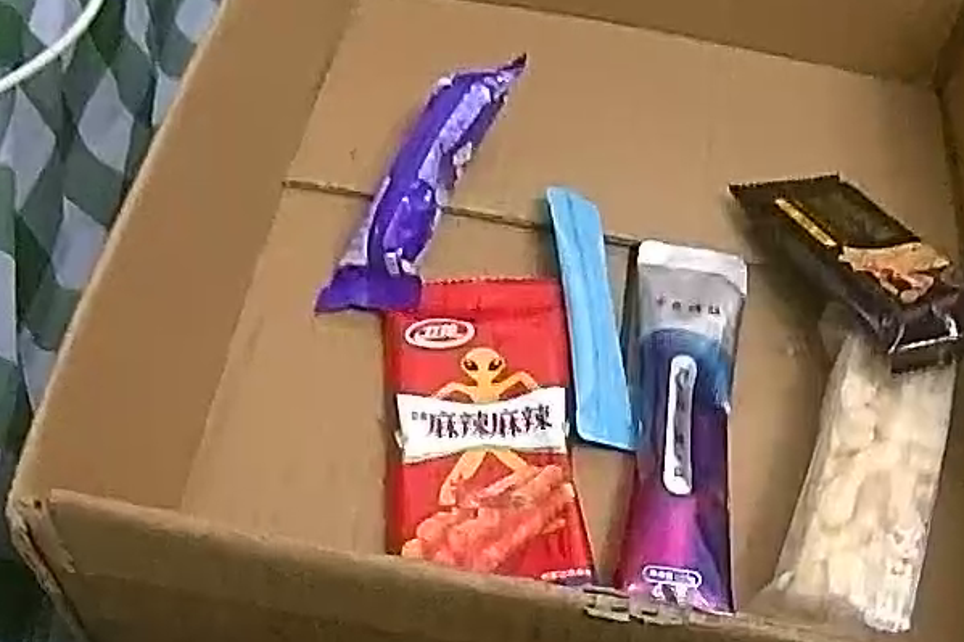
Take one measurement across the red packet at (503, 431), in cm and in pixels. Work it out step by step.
Real size ~ 5.4 cm
Edge pixels: (395, 435), (568, 429)
Apparent size = sqrt((568 - 395)**2 + (435 - 429)**2) = 173 px
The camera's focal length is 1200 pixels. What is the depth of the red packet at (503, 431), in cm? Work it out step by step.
Depth = focal length * real size / apparent size = 1200 * 5.4 / 173 = 37.5 cm
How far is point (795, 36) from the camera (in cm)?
48.9
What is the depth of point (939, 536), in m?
0.375
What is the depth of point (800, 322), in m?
0.421
